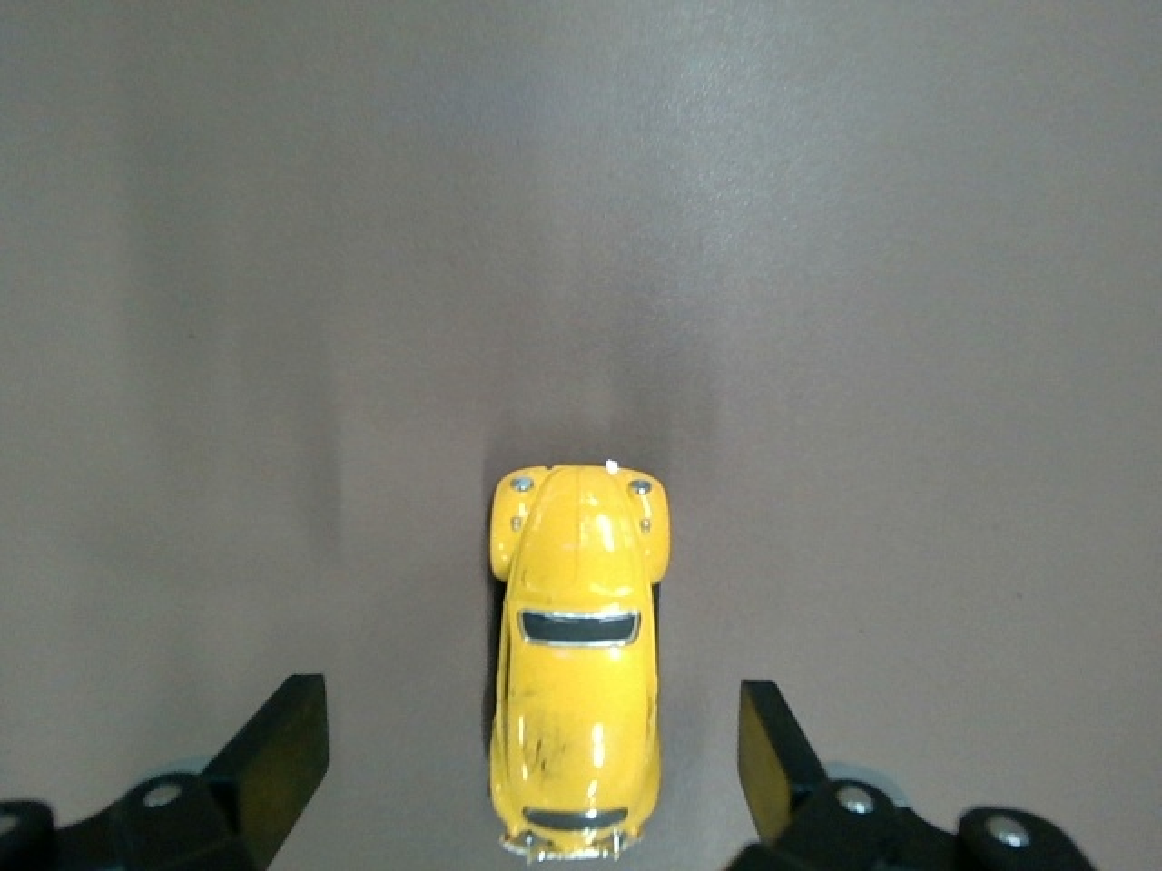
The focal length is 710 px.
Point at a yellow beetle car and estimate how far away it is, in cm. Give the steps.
Pixel: (578, 543)
Endpoints: (498, 660), (656, 660)
Span in the image = 656 - 498 = 158 px
Physical span ≈ 3.9 cm
Distance = focal length × physical span / span in the image = 710 × 3.9 / 158 = 17.5 cm
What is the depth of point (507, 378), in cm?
19.7
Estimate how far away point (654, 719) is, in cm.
17.6
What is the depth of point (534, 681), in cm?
16.8
